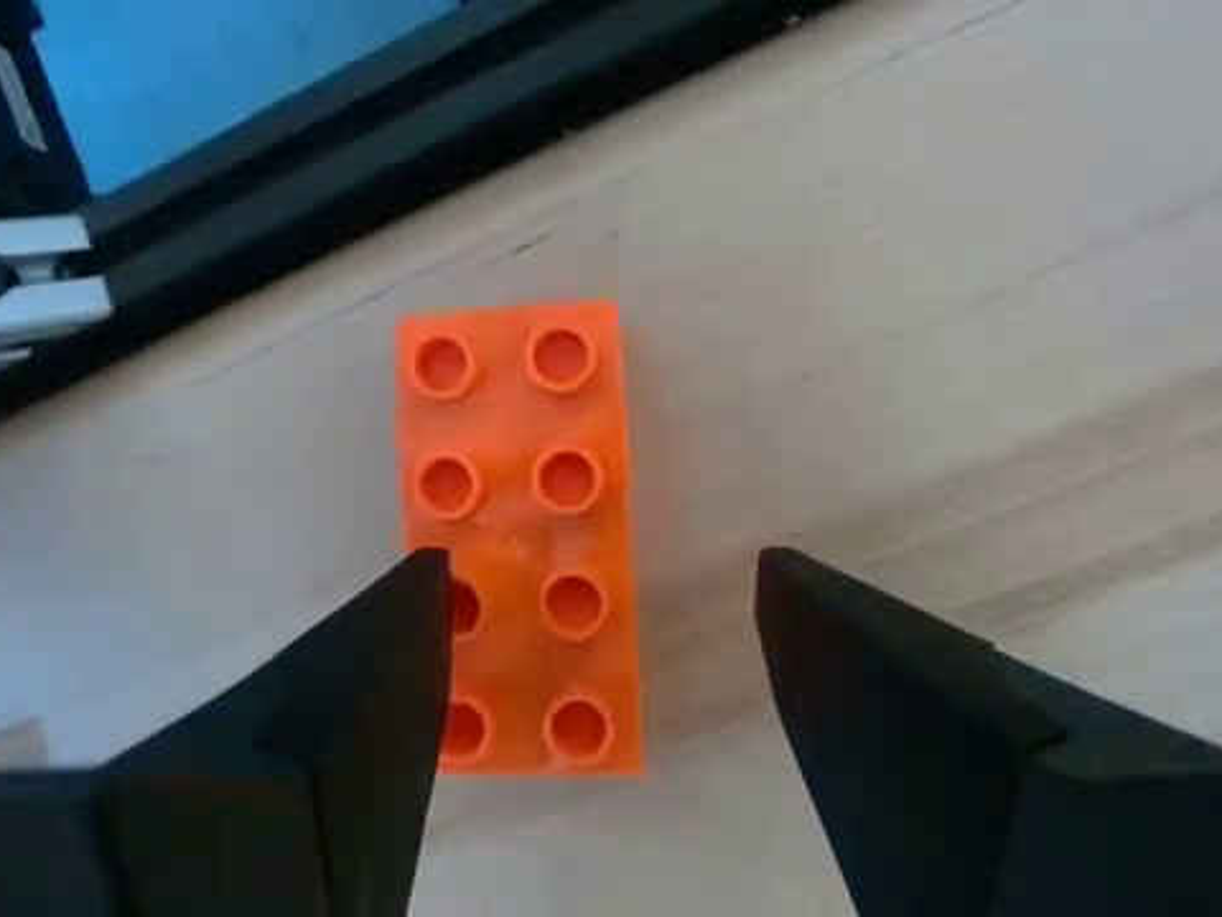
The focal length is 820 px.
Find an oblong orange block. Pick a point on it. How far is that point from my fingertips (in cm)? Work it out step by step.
Where the fingertips would meet: pixel (623, 593), depth: about 10.9 cm
Oblong orange block: pixel (518, 510), depth: about 10.7 cm
Ahead = object depth - fingertip depth = 10.7 - 10.9 = -0.2 cm
Right of the fingertips: about -1.4 cm
Down from the fingertips: about -1.1 cm
Total distance = sqrt(ahead^2 + right^2 + down^2) = sqrt((-0.2)^2 + (-1.4)^2 + (-1.1)^2) = 1.8 cm
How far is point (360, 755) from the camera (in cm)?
6.5
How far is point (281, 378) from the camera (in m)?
0.142
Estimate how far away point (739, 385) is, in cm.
12.8
